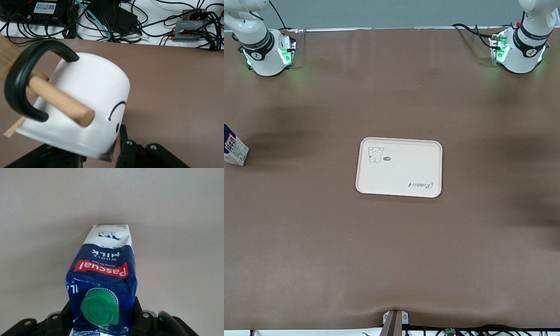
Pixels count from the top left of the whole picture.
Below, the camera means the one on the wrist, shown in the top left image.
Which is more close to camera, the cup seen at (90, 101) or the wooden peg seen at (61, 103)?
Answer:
wooden peg
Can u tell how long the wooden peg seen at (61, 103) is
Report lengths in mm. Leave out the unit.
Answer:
44
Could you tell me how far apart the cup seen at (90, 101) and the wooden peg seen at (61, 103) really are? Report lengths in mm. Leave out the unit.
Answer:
32
